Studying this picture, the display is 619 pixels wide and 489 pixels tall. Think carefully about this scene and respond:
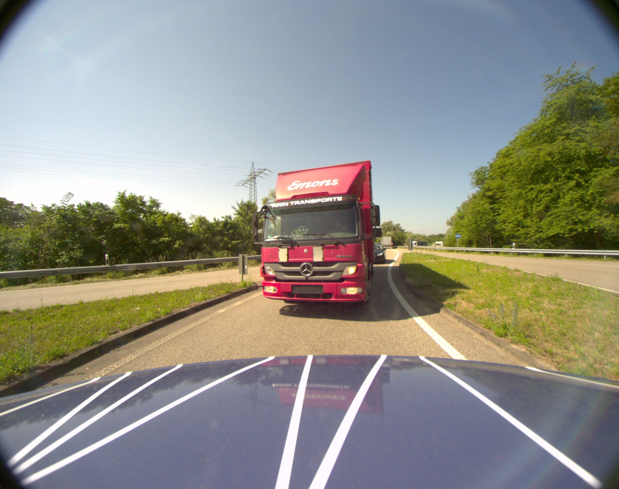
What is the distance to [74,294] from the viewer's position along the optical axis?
8457 mm

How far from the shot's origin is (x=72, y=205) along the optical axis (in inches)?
594

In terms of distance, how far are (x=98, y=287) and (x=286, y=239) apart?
1021 centimetres

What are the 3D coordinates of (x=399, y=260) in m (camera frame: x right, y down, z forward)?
(7.33, 1.14, 18.03)

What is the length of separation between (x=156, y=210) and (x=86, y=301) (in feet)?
38.1

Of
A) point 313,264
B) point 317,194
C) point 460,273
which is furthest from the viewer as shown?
point 460,273

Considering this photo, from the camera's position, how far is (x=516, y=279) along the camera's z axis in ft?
25.3

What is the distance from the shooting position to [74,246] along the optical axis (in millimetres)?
15344

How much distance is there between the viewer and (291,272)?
434 cm

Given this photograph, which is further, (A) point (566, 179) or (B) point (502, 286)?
(A) point (566, 179)

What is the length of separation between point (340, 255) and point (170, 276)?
41.2 feet

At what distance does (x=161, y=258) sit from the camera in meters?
19.0

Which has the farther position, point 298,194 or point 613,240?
point 613,240

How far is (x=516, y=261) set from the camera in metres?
16.4

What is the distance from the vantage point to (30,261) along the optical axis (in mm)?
14746

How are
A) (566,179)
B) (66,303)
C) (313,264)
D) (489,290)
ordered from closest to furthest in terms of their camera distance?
(313,264) → (489,290) → (66,303) → (566,179)

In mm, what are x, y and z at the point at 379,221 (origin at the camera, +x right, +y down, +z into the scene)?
(1351, -497, 4265)

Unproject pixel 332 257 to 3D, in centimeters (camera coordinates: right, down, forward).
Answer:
(41, 20, 404)

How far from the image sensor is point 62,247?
50.6 feet

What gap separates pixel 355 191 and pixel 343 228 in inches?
40.4

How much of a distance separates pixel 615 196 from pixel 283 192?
30.2 m

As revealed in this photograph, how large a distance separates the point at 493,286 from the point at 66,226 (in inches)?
903

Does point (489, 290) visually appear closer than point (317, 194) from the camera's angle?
No
